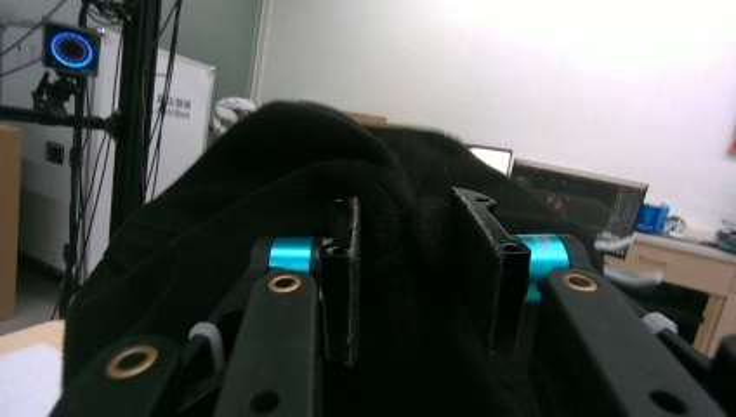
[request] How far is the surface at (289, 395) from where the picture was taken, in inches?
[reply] 1.9 inches
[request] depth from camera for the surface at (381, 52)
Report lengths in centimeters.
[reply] 322.2 centimeters
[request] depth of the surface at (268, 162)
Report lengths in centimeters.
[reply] 13.5 centimeters
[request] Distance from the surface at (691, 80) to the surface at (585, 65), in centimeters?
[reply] 64.8 centimeters
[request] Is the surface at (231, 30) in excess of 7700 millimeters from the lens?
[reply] no
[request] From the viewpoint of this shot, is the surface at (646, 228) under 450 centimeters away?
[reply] yes
